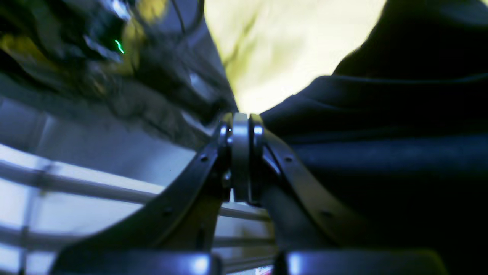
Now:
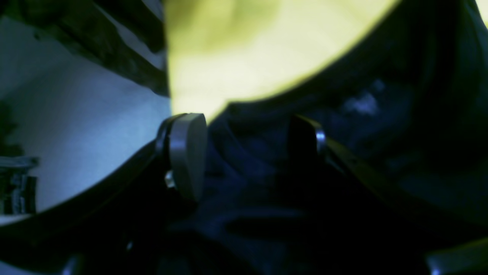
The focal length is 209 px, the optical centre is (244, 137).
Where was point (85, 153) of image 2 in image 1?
hidden
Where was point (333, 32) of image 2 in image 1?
[349, 37]
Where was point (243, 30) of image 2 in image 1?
[283, 60]
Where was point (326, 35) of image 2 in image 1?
[345, 41]
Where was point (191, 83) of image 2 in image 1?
[253, 105]
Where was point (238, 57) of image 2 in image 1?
[284, 77]
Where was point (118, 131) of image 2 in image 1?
hidden
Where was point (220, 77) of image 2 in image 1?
[274, 93]
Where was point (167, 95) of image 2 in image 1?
hidden
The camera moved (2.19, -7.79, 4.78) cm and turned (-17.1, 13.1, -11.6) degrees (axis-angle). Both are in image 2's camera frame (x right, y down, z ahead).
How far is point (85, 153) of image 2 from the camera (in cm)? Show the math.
Match in image 1: hidden, so can't triangulate
Depth: about 131.7 cm
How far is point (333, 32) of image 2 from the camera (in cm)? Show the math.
Match in image 1: (349, 37)
Lens distortion: small
Without the rotation = (349, 37) rotated by (17.1, -13.1, 11.6) degrees = (333, -16)
Shift in y = -16 - 32 = -48 px
Pixels from centre = -16 - 137 = -153 px
Depth = (focal length * move down - pixels from centre * move ahead) / shift = (209 * (-7.79) - (-153) * 4.78) / (-48) = (-1628.11 - (-731.34)) / (-48) = -896.77 / (-48) = 18.7 cm
